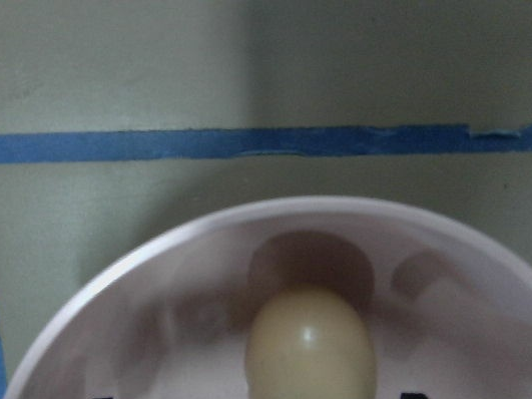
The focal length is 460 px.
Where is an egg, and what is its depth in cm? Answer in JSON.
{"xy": [311, 366], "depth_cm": 13.8}
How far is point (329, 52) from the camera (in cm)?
15.3
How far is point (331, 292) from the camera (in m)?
0.154
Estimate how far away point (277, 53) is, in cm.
15.3
